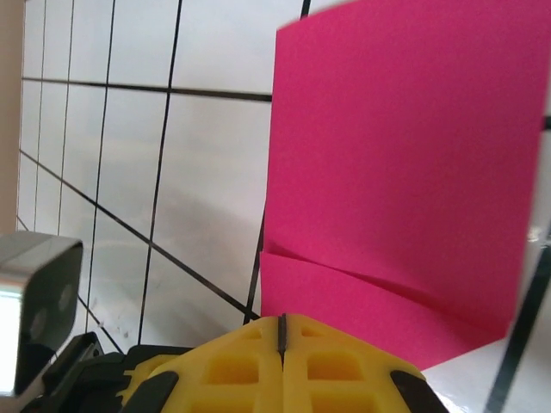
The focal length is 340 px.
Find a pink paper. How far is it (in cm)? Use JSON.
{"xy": [410, 330], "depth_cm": 11.1}
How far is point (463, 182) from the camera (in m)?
0.099
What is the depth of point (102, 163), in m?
0.284
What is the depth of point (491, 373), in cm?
9.6
